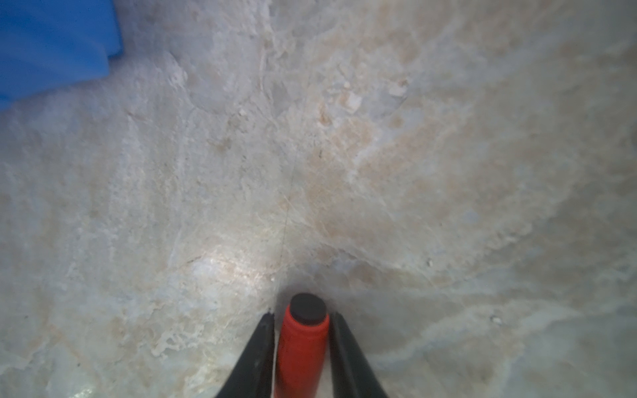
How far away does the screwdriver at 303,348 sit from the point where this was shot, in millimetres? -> 80 mm
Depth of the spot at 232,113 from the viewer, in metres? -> 0.091 m
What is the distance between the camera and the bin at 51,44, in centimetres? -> 5.9 cm
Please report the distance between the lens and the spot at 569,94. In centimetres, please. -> 7.5 cm
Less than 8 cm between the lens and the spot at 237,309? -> no
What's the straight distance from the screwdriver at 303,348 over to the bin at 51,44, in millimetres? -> 113 mm
